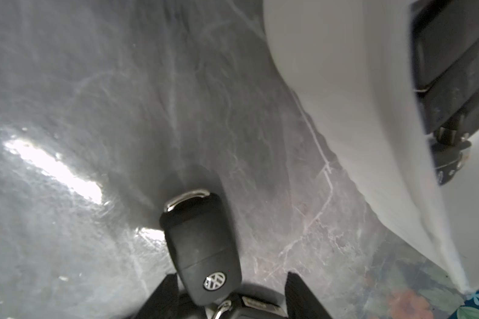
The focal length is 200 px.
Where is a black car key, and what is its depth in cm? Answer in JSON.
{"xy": [201, 245], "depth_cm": 9.8}
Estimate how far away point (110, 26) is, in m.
0.07
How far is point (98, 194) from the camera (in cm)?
9.1
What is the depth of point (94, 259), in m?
0.10
